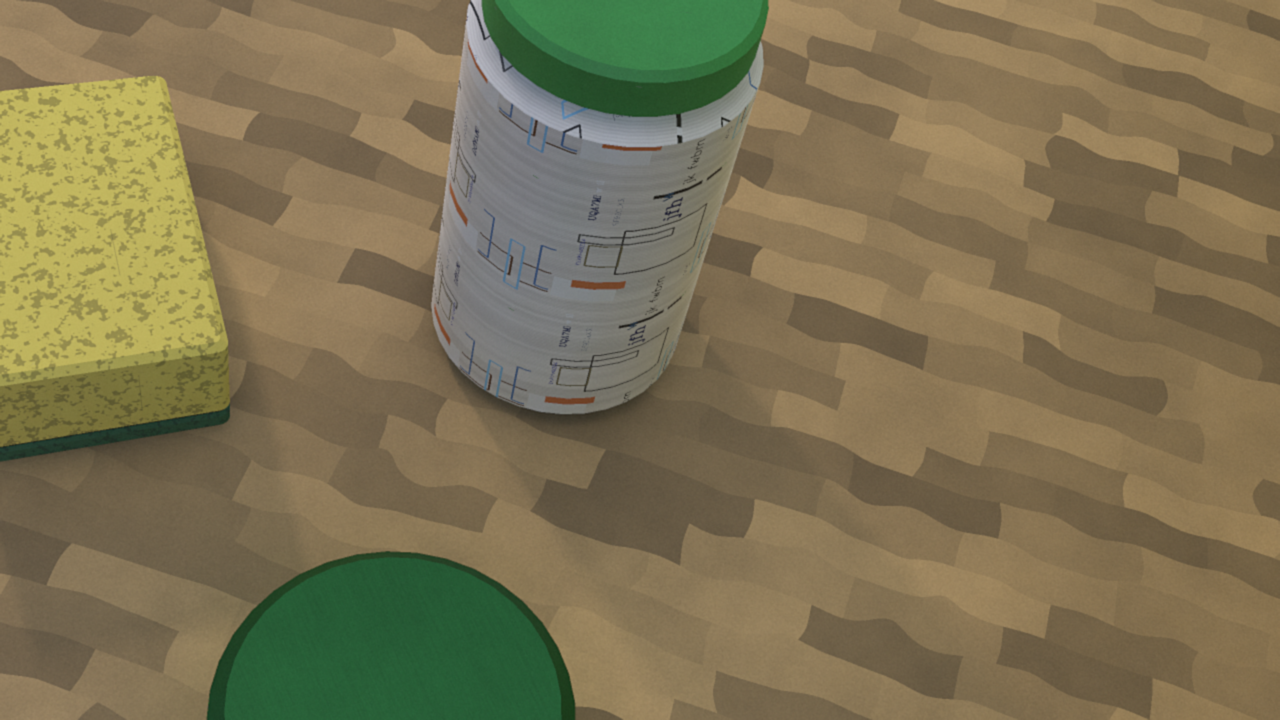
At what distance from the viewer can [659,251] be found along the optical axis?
43.3cm

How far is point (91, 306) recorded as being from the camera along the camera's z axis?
440 mm

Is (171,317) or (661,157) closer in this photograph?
(661,157)

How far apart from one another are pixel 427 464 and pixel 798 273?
0.459ft

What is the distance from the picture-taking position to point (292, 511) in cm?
45.6

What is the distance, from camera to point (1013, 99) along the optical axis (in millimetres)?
606

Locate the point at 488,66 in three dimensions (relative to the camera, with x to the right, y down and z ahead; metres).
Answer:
(-0.036, -0.069, 0.402)

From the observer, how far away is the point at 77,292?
442mm

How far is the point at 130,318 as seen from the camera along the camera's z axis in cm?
44.0

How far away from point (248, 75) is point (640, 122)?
0.660 feet

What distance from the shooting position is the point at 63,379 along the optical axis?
0.429 metres

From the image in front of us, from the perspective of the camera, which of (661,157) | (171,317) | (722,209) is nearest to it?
(661,157)

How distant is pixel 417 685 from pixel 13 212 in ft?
0.569

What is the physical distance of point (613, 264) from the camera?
16.97 inches

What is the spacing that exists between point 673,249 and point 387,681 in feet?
0.427

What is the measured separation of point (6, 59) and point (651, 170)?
245 mm

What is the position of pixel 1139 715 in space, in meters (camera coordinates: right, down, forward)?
(0.137, 0.097, 0.464)

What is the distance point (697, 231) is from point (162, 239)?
144mm

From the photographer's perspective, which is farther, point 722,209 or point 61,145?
point 722,209

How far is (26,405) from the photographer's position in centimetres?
43.3

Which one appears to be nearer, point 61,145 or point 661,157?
point 661,157

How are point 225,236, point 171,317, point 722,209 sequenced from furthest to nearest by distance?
1. point 722,209
2. point 225,236
3. point 171,317

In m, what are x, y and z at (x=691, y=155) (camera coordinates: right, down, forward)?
(0.012, -0.049, 0.406)
